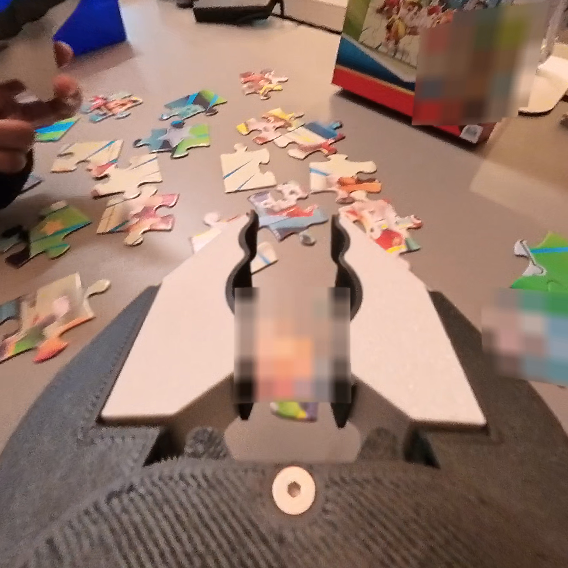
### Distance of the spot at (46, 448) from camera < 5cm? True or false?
false

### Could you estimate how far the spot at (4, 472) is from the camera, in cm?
That's 6.0cm.

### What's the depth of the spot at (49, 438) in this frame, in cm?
Depth: 6.4cm.

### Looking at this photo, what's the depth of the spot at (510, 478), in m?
The depth is 0.057m.

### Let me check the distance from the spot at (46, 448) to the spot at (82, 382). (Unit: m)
Close to 0.013m.

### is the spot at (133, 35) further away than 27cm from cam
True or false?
true

